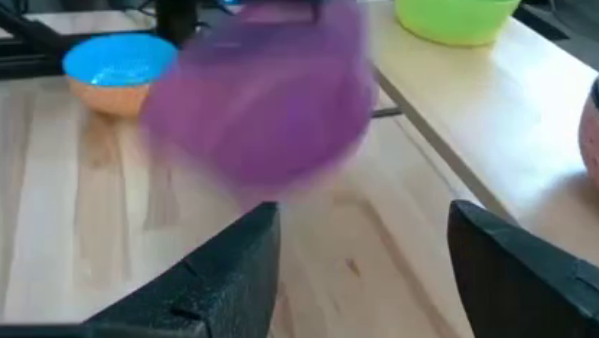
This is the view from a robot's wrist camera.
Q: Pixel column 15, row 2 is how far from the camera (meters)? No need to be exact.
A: 1.50
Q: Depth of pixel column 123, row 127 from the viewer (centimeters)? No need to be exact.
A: 52
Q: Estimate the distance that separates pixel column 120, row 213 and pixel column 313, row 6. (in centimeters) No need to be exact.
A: 29
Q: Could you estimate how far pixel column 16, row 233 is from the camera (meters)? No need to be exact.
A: 0.40
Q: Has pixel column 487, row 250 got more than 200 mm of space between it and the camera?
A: nope
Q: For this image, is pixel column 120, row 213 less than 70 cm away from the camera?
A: yep
